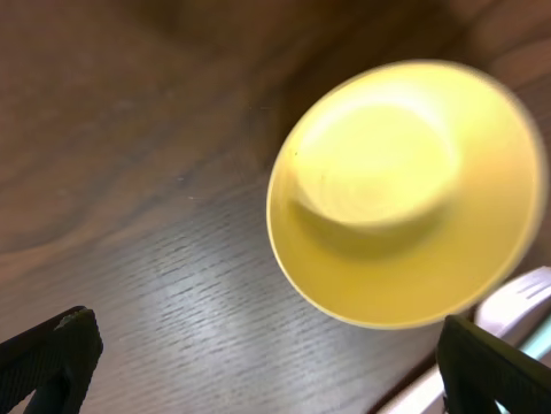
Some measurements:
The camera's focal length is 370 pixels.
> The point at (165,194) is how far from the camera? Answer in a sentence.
The z-distance from the camera to the point at (165,194) is 20.0 cm.
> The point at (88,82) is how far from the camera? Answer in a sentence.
The z-distance from the camera to the point at (88,82) is 17.9 cm.
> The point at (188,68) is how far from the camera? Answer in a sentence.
The z-distance from the camera to the point at (188,68) is 18.1 cm.
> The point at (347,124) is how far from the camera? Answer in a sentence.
The z-distance from the camera to the point at (347,124) is 19.3 cm.
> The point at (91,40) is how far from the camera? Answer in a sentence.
The z-distance from the camera to the point at (91,40) is 17.4 cm.
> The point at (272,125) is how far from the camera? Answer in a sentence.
The z-distance from the camera to the point at (272,125) is 19.2 cm.
